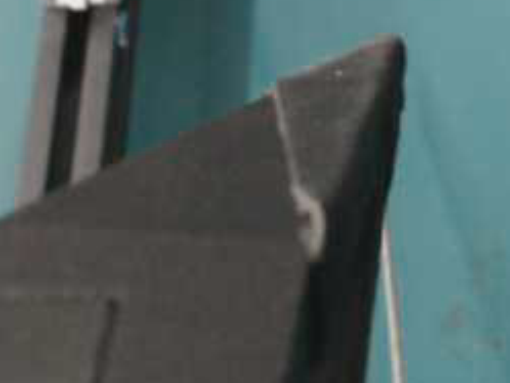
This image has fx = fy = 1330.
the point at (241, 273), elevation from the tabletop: 0.247 m
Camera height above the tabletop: 0.310 m
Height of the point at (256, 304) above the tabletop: 0.248 m
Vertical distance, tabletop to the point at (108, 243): 0.247 m
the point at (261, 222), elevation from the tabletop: 0.243 m
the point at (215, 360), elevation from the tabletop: 0.250 m
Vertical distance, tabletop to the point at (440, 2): 0.000 m
